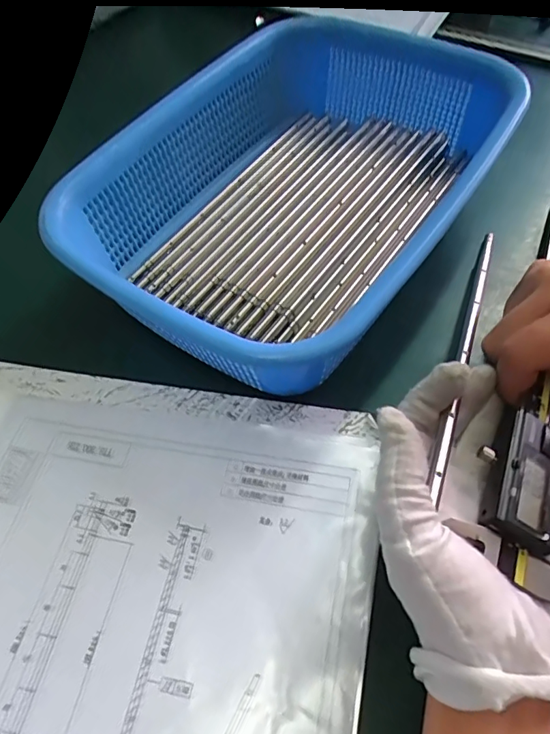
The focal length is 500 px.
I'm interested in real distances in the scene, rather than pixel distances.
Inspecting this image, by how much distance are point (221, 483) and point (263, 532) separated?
0.03 meters

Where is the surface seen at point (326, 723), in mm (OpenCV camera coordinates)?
(21, 146, 206)

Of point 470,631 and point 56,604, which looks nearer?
point 470,631

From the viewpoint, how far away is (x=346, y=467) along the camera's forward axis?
0.26 meters

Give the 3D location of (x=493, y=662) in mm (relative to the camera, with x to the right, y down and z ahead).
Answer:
(72, 98, 166)

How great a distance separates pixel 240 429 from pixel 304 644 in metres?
0.11

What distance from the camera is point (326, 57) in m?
0.38

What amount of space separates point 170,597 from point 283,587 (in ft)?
0.18

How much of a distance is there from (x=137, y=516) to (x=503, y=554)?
17.2 centimetres

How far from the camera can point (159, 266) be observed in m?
0.34

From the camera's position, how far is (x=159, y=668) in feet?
0.72

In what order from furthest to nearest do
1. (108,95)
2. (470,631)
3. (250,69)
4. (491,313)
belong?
(108,95)
(250,69)
(491,313)
(470,631)

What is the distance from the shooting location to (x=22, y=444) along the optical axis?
0.28 m

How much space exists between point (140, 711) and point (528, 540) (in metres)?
0.18

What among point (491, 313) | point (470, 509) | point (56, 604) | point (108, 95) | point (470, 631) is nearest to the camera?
point (470, 631)

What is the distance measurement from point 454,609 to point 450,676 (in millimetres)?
22

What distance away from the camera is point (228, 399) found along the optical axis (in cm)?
29.0

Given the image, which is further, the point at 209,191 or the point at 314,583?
the point at 209,191

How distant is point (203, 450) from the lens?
274 mm

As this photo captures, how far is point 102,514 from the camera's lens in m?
0.26

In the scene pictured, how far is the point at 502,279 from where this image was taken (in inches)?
12.96

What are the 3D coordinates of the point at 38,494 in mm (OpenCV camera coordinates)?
(-126, 68, 269)

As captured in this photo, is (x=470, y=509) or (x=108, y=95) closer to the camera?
(x=470, y=509)
